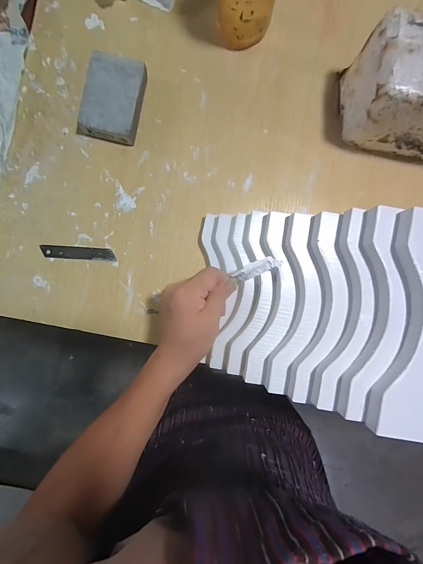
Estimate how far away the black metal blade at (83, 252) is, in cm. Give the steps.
Endpoints: (41, 250), (114, 255)
Actual span ≈ 10.1 cm
Span in pixels = √((114 - 41)² + (255 - 250)²) = 73 px
Focal length ≈ 260 px
Distance = focal length × actual span / span in pixels = 260 × 10.1 / 73 = 36.0 cm
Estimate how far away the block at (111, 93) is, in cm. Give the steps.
Endpoints: (122, 56), (104, 140)
Actual span ≈ 11.3 cm
Span in pixels = √((122 - 104)² + (140 - 56)²) = 86 px
Distance = focal length × actual span / span in pixels = 260 × 11.3 / 86 = 34.2 cm
